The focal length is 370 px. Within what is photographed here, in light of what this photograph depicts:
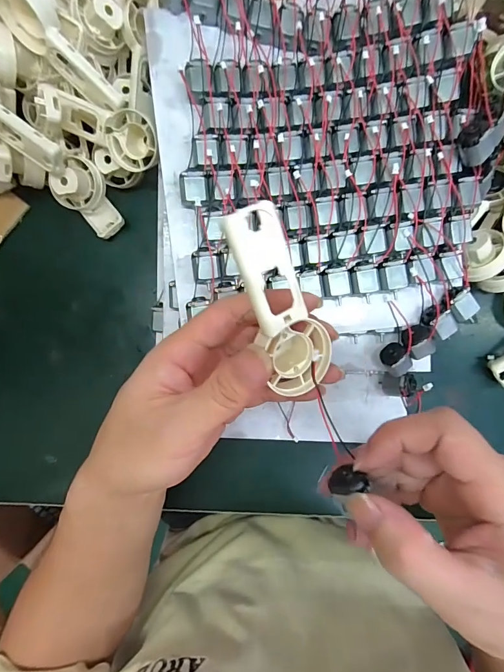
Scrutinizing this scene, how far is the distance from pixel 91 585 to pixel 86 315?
0.662 feet

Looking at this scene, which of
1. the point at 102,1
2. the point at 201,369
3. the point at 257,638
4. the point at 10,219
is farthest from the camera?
the point at 10,219

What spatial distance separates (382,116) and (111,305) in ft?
0.848

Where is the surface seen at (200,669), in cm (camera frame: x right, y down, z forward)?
(-3.0, 19.2, 21.3)

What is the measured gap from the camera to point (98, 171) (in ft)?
0.949

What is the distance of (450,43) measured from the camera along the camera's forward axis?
246 mm

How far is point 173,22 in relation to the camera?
26.4cm

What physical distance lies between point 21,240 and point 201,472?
0.255 metres

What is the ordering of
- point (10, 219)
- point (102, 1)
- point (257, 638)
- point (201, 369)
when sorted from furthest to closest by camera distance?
1. point (10, 219)
2. point (102, 1)
3. point (257, 638)
4. point (201, 369)

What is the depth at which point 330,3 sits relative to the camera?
9.98 inches

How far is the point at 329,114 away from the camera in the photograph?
0.843ft

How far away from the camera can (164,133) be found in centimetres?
26.2

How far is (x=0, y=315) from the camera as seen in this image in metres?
0.319

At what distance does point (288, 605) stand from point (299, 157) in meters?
0.332

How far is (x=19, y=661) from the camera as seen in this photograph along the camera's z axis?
0.251m

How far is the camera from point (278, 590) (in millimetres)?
298

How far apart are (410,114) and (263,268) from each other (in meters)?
0.185

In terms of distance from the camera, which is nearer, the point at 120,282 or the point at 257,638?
the point at 257,638

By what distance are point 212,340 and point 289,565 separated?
0.242m

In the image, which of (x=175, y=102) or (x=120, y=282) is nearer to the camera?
(x=175, y=102)

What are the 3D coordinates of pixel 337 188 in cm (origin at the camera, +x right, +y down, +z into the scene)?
(5.9, -10.2, 25.8)

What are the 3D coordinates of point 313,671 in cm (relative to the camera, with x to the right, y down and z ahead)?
(3.8, 20.4, 22.3)

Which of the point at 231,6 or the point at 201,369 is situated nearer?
the point at 201,369
